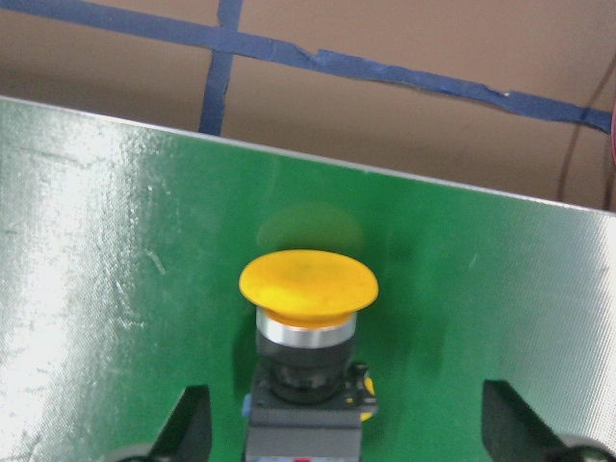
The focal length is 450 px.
[request] Let me know the length of the yellow-capped button at (313,289). I need it in millimetres.
[reply] 41 mm
